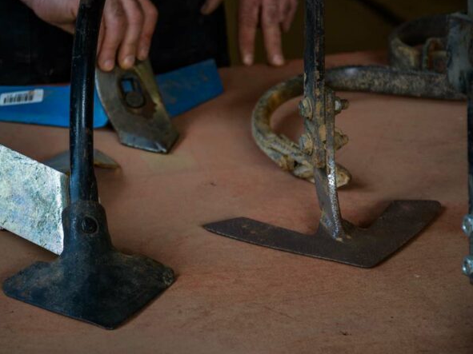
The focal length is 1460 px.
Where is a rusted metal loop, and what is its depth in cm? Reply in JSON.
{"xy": [338, 83], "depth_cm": 210.0}
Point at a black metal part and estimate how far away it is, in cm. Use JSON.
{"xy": [346, 245], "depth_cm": 166.8}
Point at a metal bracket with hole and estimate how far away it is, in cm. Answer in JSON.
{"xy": [137, 108], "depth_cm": 200.6}
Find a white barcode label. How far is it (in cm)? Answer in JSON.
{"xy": [21, 97], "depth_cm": 206.2}
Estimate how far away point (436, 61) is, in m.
2.105
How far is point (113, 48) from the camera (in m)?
1.990
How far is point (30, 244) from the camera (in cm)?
169.3
